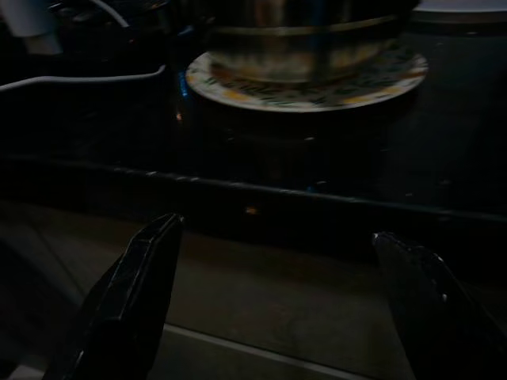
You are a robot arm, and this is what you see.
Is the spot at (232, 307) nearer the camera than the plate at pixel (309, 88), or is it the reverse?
plate at pixel (309, 88)
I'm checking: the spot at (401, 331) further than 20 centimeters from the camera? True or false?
False.
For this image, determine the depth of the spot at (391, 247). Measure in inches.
3.7
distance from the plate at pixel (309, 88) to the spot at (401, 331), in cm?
19.6
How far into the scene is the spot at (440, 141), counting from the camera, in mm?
190
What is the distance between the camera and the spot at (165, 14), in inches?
16.0
